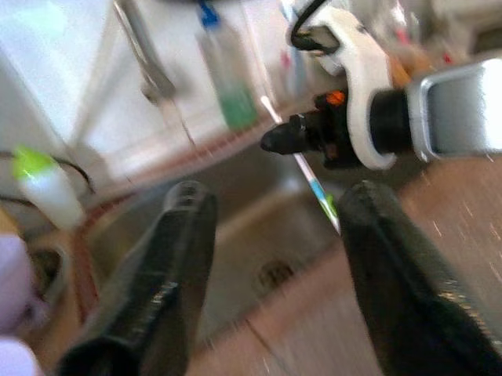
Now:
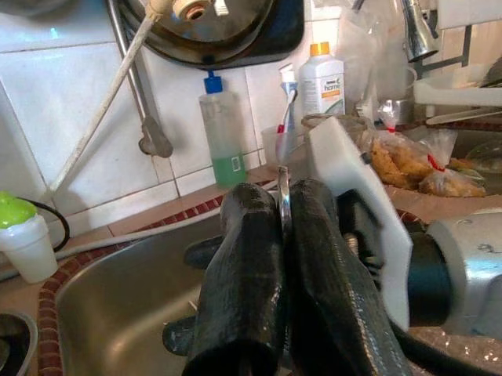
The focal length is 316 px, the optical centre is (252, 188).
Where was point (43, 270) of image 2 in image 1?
[71, 217]
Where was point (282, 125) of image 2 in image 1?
[287, 56]
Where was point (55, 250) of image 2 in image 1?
[79, 199]
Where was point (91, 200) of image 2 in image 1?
[106, 151]
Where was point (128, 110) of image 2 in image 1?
[127, 58]
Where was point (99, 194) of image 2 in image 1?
[113, 145]
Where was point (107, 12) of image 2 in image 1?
out of view
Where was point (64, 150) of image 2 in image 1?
[72, 104]
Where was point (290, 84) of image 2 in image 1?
[288, 5]
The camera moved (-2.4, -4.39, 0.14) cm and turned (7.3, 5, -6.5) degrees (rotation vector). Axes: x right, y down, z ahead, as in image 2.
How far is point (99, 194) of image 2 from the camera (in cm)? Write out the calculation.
Match in image 1: (113, 145)
Lens distortion: small
With the camera's turn undone = (113, 145) rotated by (-7.3, -5, 6.5) degrees = (84, 167)
Disparity in y = 167 - 194 = -27 px
Pixels from centre = 167 - 188 = -21 px
Depth = (focal length * move down - pixels from centre * move ahead) / disparity = (316 * (-4.39) - (-21) * 0.14) / (-27) = (-1387.24 - (-2.94)) / (-27) = -1384.3 / (-27) = 51.3 cm
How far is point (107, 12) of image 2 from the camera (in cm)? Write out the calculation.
Match in image 1: out of view, so can't triangulate
Depth ≈ 45.0 cm
